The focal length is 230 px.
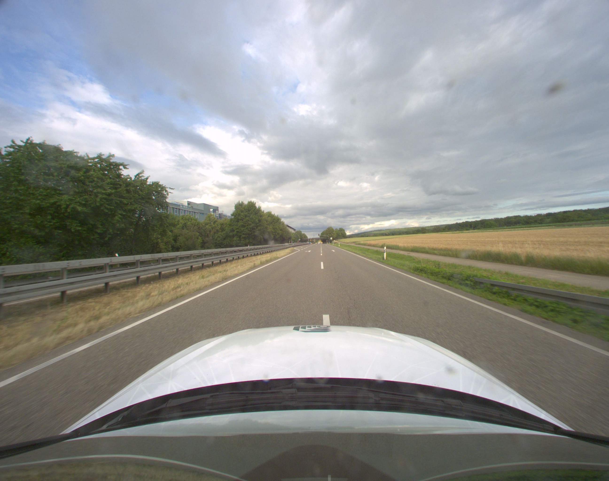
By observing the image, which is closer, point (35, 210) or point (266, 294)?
point (266, 294)

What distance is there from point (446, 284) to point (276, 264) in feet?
33.3

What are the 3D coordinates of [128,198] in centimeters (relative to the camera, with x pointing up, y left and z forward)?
(361, 1639, 2070)

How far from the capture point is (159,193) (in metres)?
26.1

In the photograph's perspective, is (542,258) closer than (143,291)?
No

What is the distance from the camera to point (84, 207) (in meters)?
17.9

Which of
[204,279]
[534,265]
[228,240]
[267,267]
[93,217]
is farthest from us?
[228,240]

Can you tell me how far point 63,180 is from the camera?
17.1 m

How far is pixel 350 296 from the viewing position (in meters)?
6.22

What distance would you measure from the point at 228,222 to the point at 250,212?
1679cm

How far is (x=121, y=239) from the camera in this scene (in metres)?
23.8

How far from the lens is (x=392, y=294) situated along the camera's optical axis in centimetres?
627

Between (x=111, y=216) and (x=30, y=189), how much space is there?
484 centimetres

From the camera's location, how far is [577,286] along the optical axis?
9140 millimetres

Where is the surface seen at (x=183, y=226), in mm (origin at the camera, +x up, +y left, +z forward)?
(2835, 28169, 51407)

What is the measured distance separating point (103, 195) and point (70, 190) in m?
1.94

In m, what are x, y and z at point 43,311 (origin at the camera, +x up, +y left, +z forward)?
(-1.82, 6.72, 5.77)

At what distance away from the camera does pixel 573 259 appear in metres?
12.3

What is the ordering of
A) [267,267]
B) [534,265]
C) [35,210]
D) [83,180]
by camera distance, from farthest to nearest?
1. [83,180]
2. [35,210]
3. [534,265]
4. [267,267]

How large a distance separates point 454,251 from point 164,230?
103 feet

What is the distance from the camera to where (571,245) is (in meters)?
17.2

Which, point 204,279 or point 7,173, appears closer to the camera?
point 204,279

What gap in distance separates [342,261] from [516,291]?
449 inches
